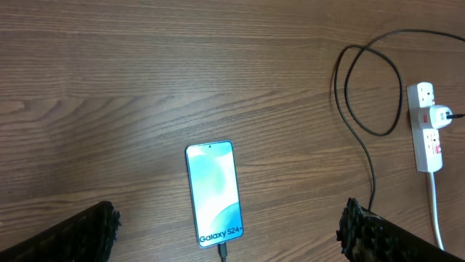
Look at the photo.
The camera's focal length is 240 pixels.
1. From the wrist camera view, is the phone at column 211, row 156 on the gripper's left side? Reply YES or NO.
YES
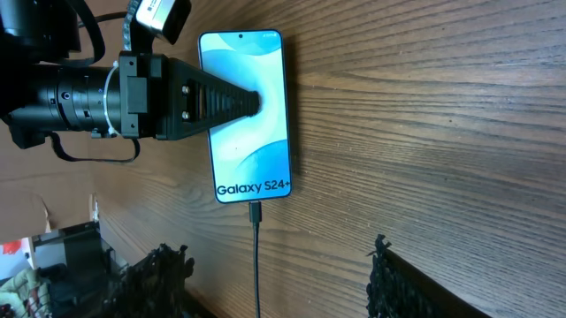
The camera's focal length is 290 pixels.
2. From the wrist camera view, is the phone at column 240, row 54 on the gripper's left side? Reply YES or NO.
YES
